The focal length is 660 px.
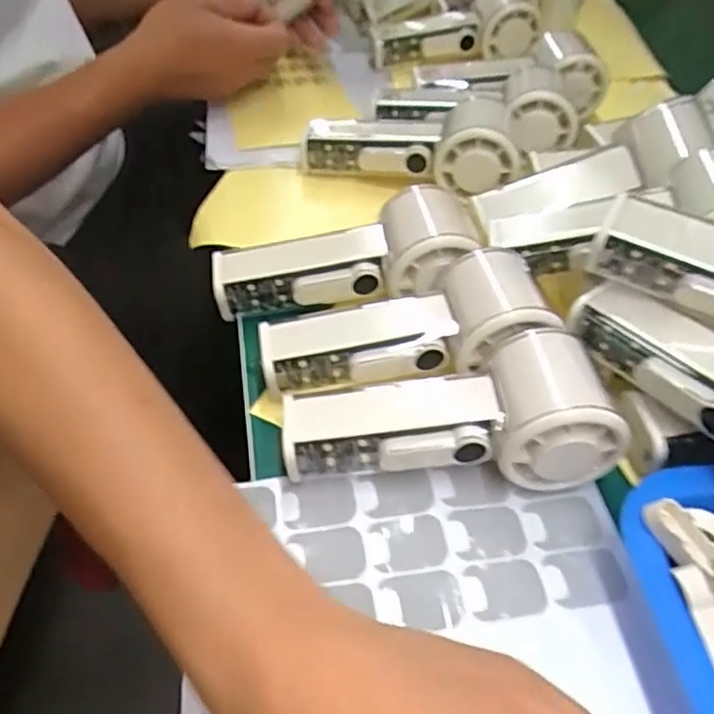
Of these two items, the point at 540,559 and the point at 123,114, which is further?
the point at 123,114

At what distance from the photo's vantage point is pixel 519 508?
0.31 m

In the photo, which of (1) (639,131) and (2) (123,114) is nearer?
(1) (639,131)

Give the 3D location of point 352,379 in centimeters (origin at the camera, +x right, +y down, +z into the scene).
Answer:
(-0.2, 1.2, 33.6)

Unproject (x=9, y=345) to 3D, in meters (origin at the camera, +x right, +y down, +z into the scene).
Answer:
(-0.118, -0.004, 0.223)

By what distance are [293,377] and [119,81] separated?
272 mm

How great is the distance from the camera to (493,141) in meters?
0.43

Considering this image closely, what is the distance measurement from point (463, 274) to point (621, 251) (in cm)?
7.9

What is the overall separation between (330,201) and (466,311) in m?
0.18

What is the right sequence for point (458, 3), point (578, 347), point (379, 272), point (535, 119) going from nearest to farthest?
1. point (578, 347)
2. point (379, 272)
3. point (535, 119)
4. point (458, 3)

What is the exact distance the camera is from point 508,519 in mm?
302

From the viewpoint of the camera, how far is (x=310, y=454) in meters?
0.30

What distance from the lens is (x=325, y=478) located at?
0.31 metres

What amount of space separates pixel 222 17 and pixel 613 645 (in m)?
0.49

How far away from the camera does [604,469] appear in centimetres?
30.4

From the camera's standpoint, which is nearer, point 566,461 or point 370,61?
point 566,461

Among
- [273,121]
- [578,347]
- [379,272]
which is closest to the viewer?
[578,347]

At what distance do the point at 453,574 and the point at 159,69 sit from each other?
382mm

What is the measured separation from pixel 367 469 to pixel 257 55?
0.39 metres

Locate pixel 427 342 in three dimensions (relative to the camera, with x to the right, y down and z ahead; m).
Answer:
(0.036, -0.008, 0.334)

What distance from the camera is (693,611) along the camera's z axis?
9.59 inches

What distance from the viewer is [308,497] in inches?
12.17

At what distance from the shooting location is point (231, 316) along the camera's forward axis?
38.2cm
